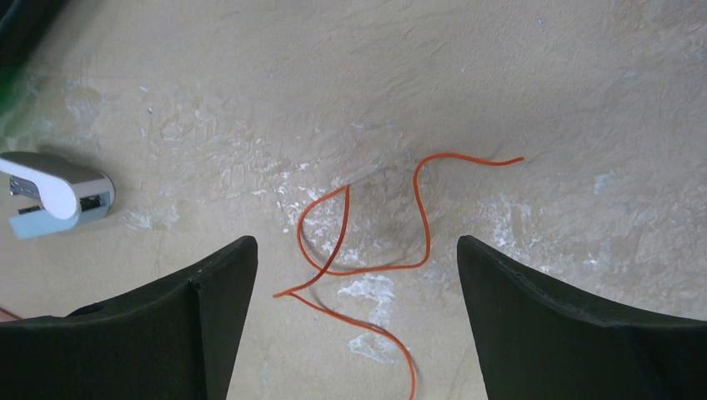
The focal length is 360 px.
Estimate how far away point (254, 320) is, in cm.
23.6
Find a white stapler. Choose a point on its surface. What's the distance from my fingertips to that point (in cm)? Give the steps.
Where the fingertips would meet: at (356, 243), depth: about 15.0 cm
White stapler: at (72, 191), depth: about 20.8 cm
Forward = object depth - fingertip depth = 20.8 - 15.0 = 5.8 cm
Right of the fingertips: about -16.6 cm
Down from the fingertips: about -2.4 cm
Total distance = sqrt(forward^2 + right^2 + down^2) = sqrt(5.8^2 + (-16.6)^2 + (-2.4)^2) = 17.7 cm
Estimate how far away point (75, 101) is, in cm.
22.6
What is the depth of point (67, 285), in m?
0.26
